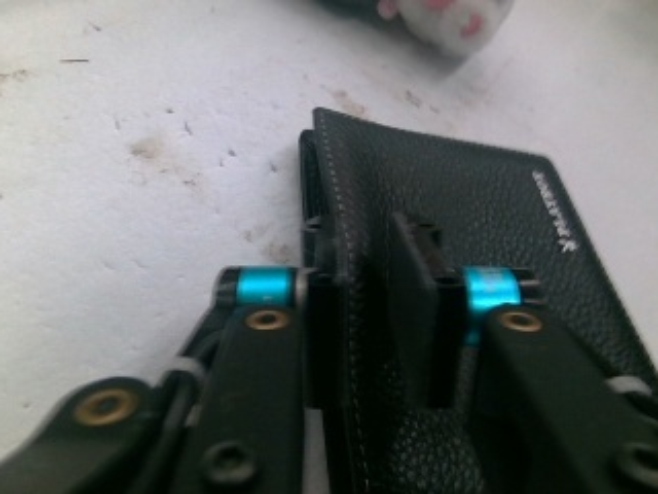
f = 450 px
Q: Say which is more distant from the camera: point <453, 223> or point <554, 54>. Answer in JSON.
A: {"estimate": "point <554, 54>"}
Q: dist point <85, 29> to the wallet seen at <490, 206>? (Unit: cm) Answer in JSON.
A: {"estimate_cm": 15.2}
Q: Is the wallet seen at <490, 206> further back in the scene than point <315, 208>? Answer in JSON.
A: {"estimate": true}
Q: What's the camera depth reading for point <85, 29>? (Unit: cm) Answer in JSON.
A: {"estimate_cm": 15.5}
Q: Please report the distance between the lens and point <116, 83>. (Unit: cm) Answer in JSON.
A: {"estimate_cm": 14.6}
Q: Along the viewing direction, how far away is point <636, 155>? (Unit: cm) Answer in JSON.
A: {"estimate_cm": 20.7}
Q: I'm checking: point <297, 173> further than 30 cm from the camera? Answer in JSON.
A: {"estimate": false}
